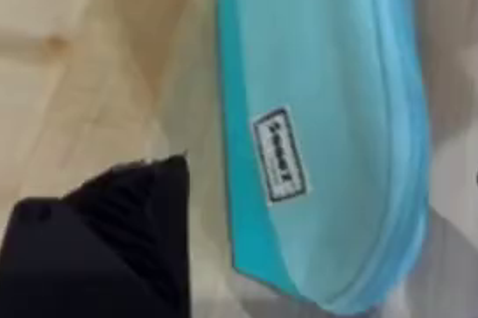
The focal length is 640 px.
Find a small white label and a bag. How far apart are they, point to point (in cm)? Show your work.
Small white label: at (285, 174), depth ~ 22.8 cm
Bag: at (320, 58), depth ~ 21.2 cm
Offset in the image plane ~ 4.1 cm
Depth offset = 22.8 - 21.2 = 1.6 cm
Distance = sqrt(offset in the image plane**2 + depth offset**2) = sqrt(4.1**2 + 1.6**2) = 4.4 cm
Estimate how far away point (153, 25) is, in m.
0.304
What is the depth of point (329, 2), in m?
0.208
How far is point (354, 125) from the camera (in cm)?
19.6
